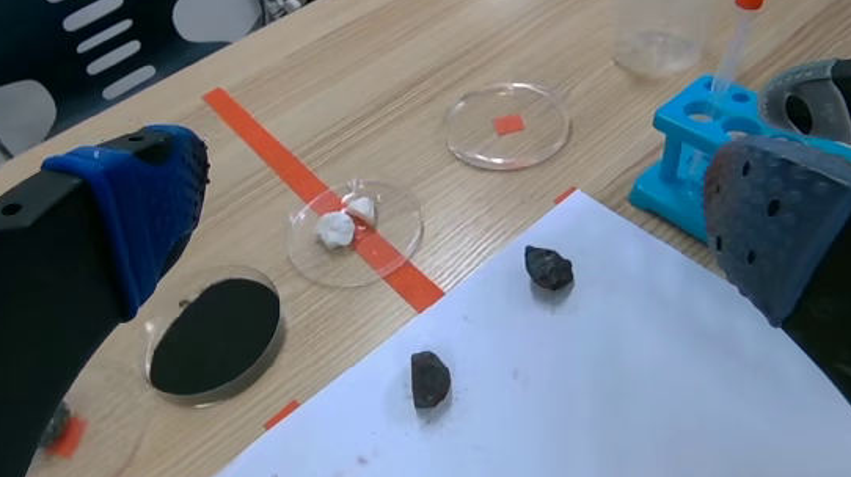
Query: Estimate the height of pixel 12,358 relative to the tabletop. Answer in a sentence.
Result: It's 248 millimetres up.
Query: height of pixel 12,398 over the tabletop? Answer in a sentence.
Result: It's 244 millimetres up.
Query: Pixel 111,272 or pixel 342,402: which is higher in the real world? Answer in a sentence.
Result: Pixel 111,272 is higher.
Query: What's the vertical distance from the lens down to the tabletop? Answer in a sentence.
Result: The camera is at 305 millimetres.
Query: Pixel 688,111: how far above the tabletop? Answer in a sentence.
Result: It's 70 millimetres up.
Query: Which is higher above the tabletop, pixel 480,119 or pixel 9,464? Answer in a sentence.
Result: It's pixel 9,464.
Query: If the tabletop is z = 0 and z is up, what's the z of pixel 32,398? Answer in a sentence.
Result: Its height is 241 millimetres.
